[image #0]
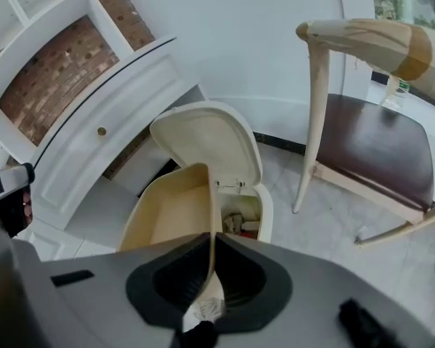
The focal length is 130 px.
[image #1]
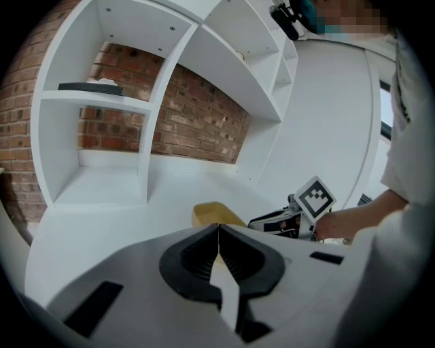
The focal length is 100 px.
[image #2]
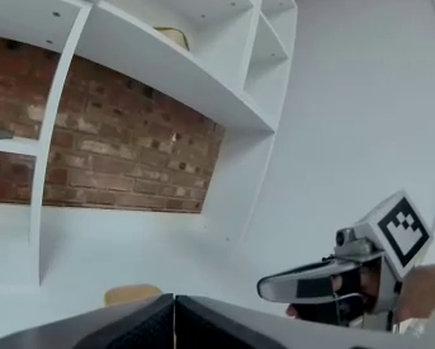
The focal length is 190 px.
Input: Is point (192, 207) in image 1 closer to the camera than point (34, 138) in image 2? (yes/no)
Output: yes
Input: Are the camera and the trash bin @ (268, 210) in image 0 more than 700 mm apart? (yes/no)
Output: no
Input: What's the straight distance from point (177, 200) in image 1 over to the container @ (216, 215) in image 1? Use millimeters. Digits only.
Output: 142
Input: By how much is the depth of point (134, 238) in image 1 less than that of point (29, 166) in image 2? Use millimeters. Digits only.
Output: 231
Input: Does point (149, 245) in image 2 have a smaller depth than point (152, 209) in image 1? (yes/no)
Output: no
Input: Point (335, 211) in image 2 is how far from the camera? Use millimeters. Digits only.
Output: 896
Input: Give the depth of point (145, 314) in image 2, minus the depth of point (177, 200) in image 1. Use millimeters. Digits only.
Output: -267
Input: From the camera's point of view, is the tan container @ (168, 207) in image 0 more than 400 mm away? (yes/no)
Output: no
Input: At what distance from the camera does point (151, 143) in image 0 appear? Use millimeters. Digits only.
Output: 985
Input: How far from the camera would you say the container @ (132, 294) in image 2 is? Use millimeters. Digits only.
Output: 288
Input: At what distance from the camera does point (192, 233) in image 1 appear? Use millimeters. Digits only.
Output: 78
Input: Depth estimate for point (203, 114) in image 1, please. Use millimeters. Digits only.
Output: 587
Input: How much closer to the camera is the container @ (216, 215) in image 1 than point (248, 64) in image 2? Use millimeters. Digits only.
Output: 243
